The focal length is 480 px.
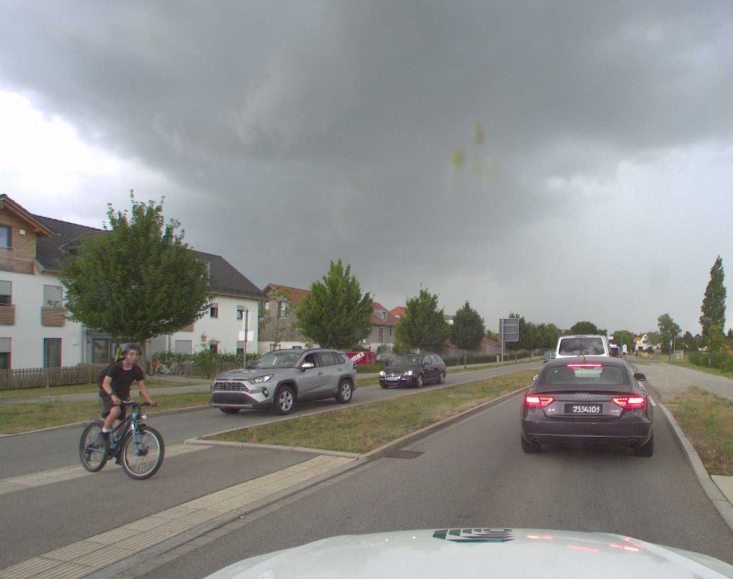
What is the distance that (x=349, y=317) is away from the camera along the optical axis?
2777 centimetres

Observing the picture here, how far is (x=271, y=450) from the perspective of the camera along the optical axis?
7.53 m

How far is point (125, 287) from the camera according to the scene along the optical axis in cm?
1732

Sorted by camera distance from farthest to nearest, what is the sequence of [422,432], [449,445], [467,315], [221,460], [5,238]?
[467,315], [5,238], [422,432], [449,445], [221,460]

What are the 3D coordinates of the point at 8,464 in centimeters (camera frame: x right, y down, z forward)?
(-487, 249, 771)

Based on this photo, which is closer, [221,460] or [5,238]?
[221,460]

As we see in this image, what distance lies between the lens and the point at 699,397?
12.6 meters

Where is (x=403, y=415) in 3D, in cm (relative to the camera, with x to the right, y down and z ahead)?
(87, 279, 1065)

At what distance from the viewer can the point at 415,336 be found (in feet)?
124

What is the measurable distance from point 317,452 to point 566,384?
12.3 ft

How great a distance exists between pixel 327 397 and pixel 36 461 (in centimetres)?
749

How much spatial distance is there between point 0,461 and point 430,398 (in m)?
9.34

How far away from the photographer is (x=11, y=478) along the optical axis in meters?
6.57

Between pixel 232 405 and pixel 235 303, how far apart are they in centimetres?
3121

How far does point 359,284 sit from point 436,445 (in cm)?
2117

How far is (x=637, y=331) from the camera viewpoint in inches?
1999

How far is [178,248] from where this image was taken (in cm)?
1880

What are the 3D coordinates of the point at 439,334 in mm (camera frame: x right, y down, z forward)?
(6094, 3551, 38366)

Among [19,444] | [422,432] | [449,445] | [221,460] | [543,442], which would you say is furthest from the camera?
[19,444]

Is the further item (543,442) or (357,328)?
(357,328)

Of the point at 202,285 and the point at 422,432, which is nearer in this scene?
the point at 422,432

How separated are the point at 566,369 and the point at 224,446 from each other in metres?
5.42

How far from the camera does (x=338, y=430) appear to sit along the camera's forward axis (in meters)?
9.00
